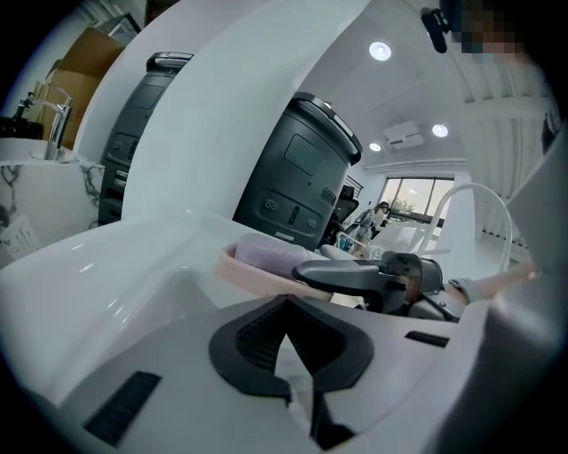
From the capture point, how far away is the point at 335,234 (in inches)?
46.05

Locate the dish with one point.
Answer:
[250, 268]

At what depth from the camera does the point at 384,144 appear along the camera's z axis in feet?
14.93

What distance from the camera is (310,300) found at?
0.10 meters

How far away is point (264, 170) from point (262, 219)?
0.628 ft

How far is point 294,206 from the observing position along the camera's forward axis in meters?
0.57

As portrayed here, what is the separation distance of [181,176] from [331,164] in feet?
2.00

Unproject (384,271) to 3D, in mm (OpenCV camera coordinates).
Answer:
(106, 44, 116)

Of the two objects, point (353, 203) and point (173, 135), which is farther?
point (353, 203)

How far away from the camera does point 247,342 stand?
0.06 meters

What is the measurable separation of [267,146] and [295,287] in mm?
513

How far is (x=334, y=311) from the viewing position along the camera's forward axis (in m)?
0.08

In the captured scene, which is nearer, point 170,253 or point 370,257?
point 170,253

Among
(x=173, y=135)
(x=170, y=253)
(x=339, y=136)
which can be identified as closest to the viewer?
(x=170, y=253)

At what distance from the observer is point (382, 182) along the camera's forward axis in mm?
6071

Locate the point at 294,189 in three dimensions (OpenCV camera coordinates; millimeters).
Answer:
(45, -169, 544)

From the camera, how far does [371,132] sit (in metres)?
4.41

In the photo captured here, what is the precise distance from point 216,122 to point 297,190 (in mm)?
422
